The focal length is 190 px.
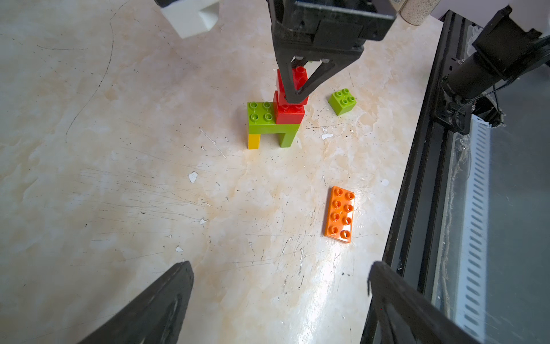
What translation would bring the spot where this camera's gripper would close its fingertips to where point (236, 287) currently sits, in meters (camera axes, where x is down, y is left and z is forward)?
(0.074, 0.044, 0.113)

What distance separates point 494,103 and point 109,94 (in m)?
0.67

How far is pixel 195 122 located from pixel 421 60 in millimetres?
488

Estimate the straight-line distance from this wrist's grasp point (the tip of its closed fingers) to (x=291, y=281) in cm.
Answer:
14.5

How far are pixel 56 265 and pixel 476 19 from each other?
954 mm

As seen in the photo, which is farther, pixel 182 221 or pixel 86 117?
pixel 86 117

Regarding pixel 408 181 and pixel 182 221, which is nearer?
pixel 182 221

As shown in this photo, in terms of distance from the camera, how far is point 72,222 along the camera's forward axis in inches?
8.16

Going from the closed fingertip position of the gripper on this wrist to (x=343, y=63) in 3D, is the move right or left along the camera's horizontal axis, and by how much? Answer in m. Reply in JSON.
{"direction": "right", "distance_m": 0.051}

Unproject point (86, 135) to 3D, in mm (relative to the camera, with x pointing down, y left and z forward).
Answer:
(-35, 242, 245)

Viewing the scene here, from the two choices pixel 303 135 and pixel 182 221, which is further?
pixel 303 135

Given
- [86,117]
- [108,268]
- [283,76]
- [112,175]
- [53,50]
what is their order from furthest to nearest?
[53,50]
[86,117]
[112,175]
[108,268]
[283,76]

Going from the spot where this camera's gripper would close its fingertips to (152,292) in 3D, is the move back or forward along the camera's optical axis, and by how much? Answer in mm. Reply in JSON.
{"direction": "back", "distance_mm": 24}

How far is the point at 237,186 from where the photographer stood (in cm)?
25.1

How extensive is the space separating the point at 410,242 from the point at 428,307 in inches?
9.29

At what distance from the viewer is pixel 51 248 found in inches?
7.71

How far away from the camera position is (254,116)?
228 mm

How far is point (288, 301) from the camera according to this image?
0.693 ft

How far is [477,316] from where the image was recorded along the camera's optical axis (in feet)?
0.76

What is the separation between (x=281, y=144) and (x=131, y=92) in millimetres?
229

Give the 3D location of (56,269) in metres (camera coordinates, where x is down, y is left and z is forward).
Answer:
(0.097, 0.219, 0.190)

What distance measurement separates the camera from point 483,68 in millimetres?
318

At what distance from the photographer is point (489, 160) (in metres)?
0.34

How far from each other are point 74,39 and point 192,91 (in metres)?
0.20

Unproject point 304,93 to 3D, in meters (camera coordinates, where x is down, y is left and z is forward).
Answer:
(-0.065, -0.027, 0.188)

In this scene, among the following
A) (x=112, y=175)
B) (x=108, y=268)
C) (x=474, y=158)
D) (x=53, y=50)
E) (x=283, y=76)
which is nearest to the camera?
(x=283, y=76)

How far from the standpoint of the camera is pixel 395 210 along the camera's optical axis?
281 mm
